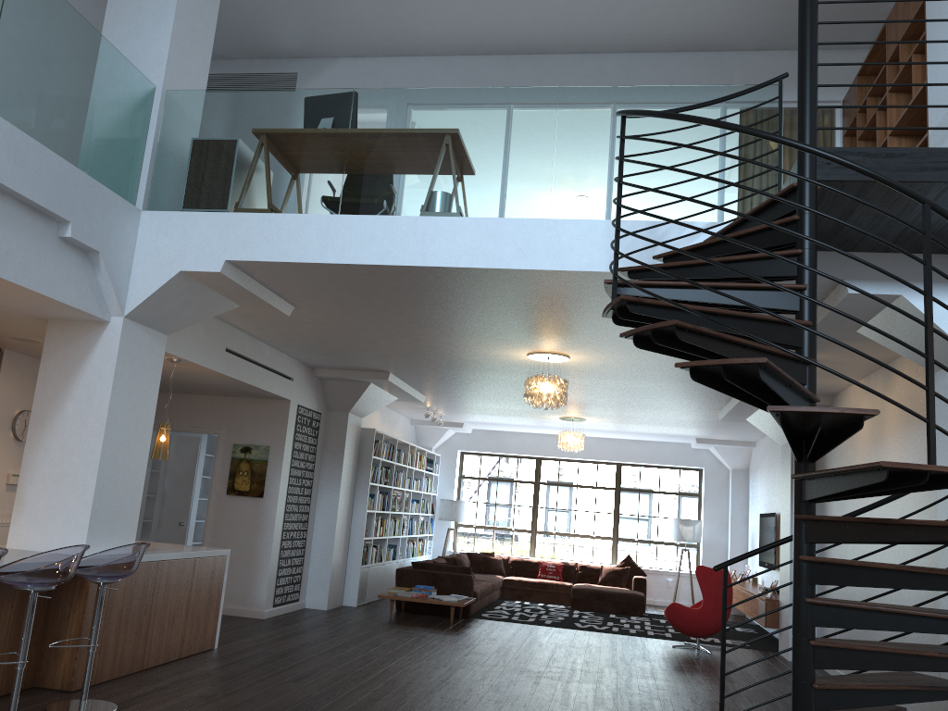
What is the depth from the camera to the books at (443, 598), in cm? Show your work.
Edges: (428, 598), (456, 598)
Actual size parallel to the image plane: about 35.3 cm
Size in pixels = 456 - 428 = 28 px
Focal length: about 820 px
Distance = focal length * actual size / size in pixels = 820 * 35.3 / 28 = 1033.8 cm
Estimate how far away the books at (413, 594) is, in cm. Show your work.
Edges: (397, 593), (429, 595)
Actual size parallel to the image plane: about 39.7 cm
Size in pixels = sqrt((429 - 397)^2 + (595 - 593)^2) = 32 px
Distance = focal length * actual size / size in pixels = 820 * 39.7 / 32 = 1017.3 cm
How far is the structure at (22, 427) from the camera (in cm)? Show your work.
Edges: (24, 409), (18, 441)
Actual size parallel to the image plane: about 31.0 cm
Size in pixels = sqrt((24 - 18)^2 + (441 - 409)^2) = 33 px
Distance = focal length * actual size / size in pixels = 820 * 31.0 / 33 = 770.3 cm
